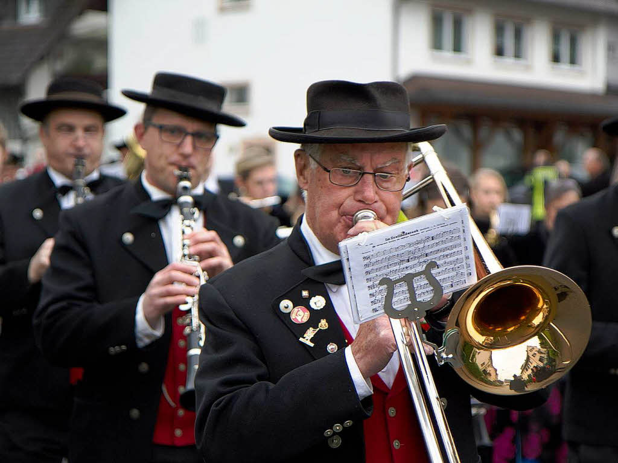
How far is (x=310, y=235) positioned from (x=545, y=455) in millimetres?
4537

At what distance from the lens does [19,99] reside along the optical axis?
35219 millimetres

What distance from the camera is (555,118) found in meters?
27.1

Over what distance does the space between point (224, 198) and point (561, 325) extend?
225 centimetres

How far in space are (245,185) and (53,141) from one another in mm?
3496

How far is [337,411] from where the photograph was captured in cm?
256

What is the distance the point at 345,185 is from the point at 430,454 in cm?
89

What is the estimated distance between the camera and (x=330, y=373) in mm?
2596

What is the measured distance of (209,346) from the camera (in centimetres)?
287

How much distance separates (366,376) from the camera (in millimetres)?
2580

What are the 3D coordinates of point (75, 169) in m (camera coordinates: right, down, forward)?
(-1.34, -0.36, 5.11)

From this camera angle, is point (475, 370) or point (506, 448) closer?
point (475, 370)

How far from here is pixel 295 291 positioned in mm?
2910

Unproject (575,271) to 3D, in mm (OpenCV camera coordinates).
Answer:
(1255, 190, 4207)

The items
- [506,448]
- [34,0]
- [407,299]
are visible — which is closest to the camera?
[407,299]

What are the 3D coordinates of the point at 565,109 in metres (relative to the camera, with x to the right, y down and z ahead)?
(7.54, -3.58, 26.22)

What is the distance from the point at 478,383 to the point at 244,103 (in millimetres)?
22895

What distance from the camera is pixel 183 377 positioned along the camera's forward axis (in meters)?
4.05

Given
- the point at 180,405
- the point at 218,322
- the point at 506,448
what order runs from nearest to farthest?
1. the point at 218,322
2. the point at 180,405
3. the point at 506,448

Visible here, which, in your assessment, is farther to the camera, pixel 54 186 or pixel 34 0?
pixel 34 0

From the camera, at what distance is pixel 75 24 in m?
33.3

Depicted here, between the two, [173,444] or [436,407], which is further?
[173,444]

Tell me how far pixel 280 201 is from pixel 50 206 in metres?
4.87
